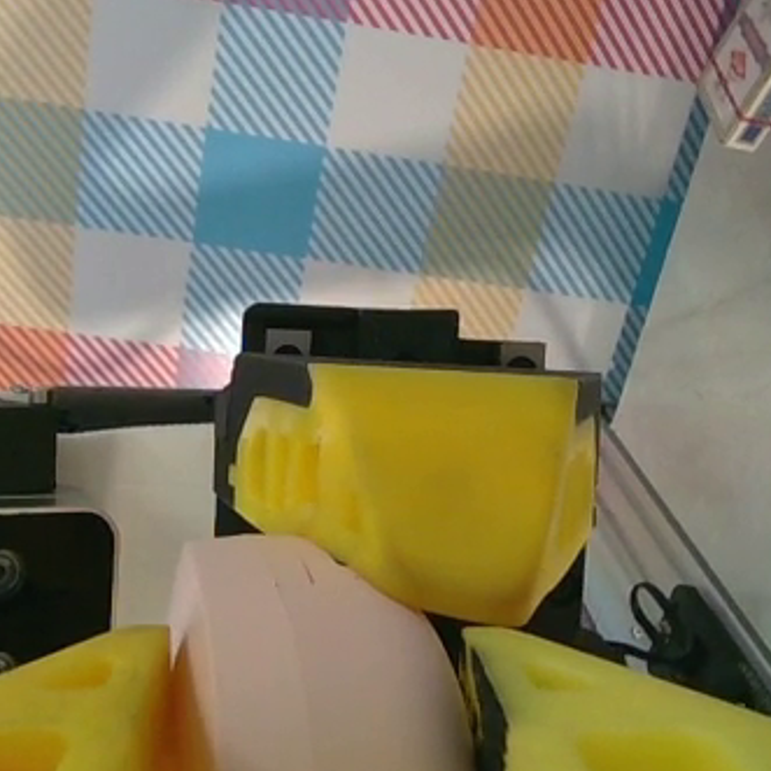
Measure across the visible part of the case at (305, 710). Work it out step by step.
Actual size ≈ 2.6 cm
Edges: (186, 712), (463, 709)
Size in the image = √((463 − 186)² + (712 − 709)²) = 277 px
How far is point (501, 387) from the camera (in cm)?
11.1
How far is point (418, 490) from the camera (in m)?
0.101
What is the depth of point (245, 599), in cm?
9.0
